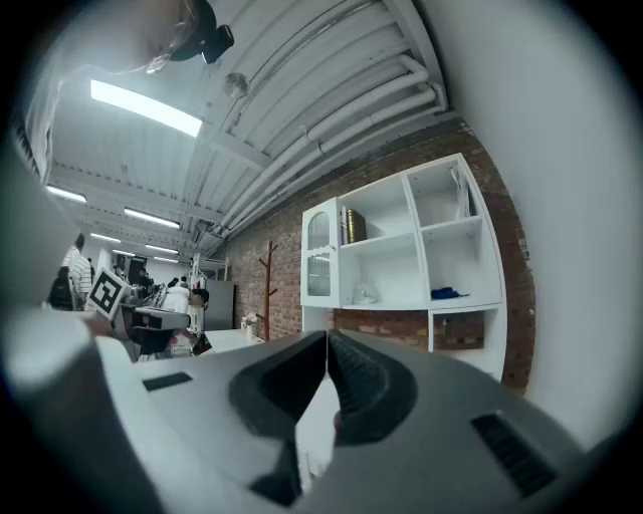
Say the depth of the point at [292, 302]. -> 58.0 inches
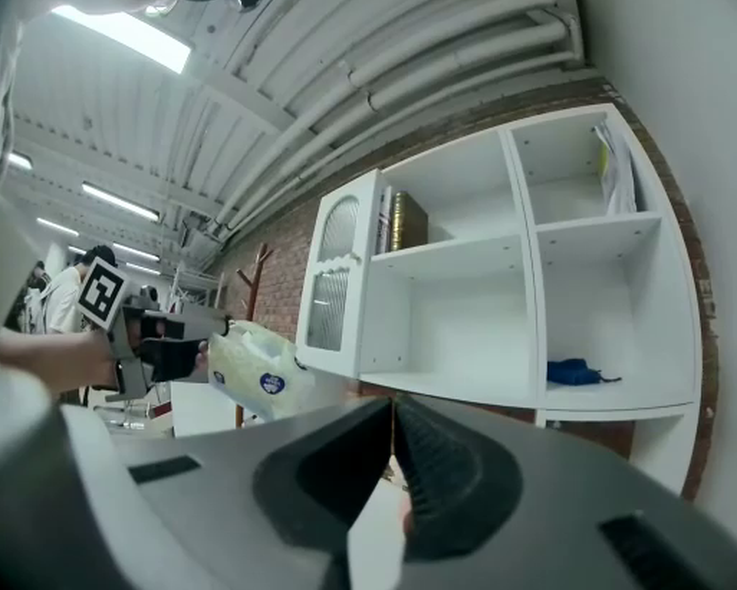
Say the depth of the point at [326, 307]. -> 26.5 inches
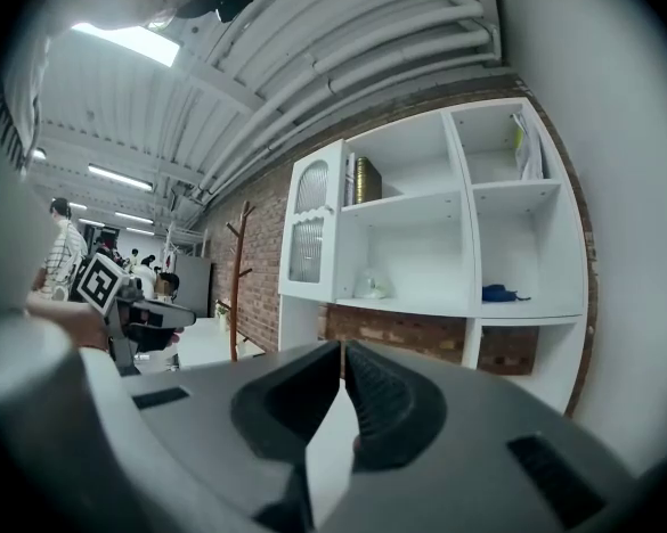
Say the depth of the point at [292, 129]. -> 49.7 inches
